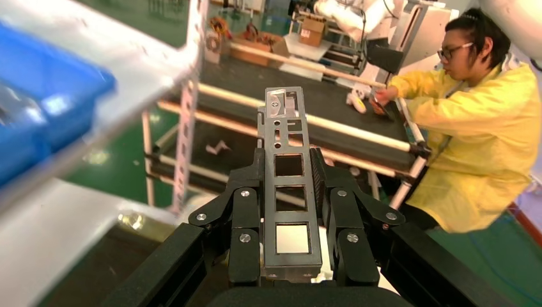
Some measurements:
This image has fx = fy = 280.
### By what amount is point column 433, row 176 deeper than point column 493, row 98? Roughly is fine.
24 cm

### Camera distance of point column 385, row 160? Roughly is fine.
101 cm

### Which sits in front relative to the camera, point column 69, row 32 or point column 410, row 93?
point column 69, row 32

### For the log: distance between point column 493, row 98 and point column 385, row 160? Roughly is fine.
37 cm

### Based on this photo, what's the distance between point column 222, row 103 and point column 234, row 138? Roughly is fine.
49 cm

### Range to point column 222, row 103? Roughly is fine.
106 cm

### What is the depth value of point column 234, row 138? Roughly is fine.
154 cm

